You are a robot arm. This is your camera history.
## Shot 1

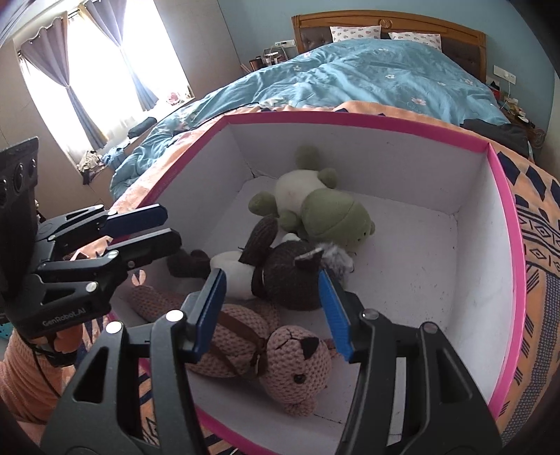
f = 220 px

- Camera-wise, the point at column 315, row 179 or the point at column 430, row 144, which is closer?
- the point at column 430, row 144
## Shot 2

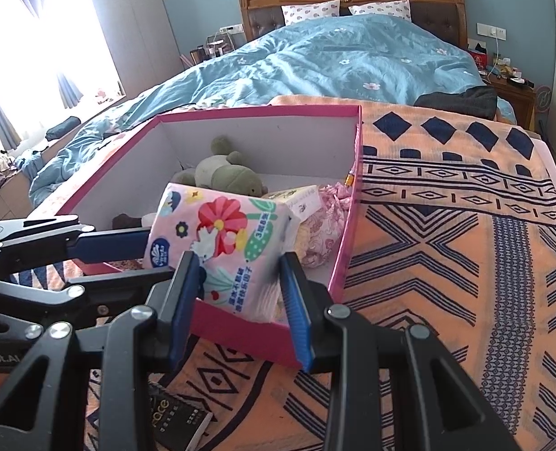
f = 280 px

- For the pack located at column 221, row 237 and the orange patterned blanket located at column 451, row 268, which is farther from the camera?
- the orange patterned blanket
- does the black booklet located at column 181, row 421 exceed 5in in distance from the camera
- yes
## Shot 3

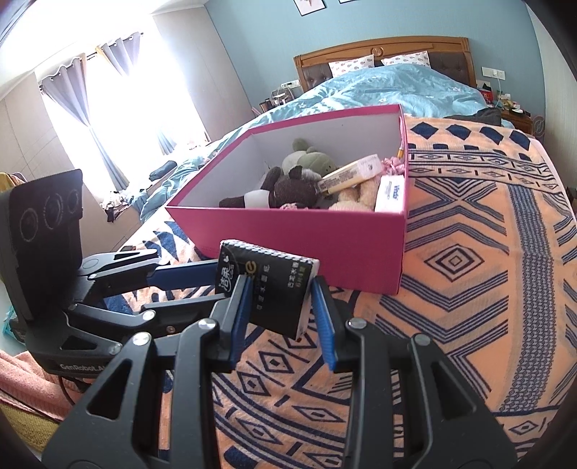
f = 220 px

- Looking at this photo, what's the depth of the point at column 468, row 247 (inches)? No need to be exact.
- approx. 7in
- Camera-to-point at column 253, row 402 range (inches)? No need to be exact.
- approx. 6in
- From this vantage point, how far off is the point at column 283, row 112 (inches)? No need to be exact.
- approx. 53in
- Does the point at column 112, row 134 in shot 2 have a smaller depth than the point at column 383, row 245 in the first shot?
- no
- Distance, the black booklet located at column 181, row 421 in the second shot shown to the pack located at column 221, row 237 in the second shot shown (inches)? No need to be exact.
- approx. 6in
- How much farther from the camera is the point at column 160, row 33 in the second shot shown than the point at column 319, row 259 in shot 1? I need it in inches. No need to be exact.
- 76in
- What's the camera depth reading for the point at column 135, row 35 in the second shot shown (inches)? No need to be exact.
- approx. 72in
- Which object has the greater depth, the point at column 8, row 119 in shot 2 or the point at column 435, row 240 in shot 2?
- the point at column 8, row 119 in shot 2
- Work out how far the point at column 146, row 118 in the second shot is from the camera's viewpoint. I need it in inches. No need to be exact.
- approx. 39in
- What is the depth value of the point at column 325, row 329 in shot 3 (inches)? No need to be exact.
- approx. 3in
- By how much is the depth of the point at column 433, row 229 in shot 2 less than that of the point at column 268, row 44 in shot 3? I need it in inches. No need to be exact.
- 64in
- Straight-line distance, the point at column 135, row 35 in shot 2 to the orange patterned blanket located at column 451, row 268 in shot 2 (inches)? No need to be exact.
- approx. 109in
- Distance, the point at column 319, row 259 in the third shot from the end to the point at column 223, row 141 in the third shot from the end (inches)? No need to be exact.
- approx. 7in
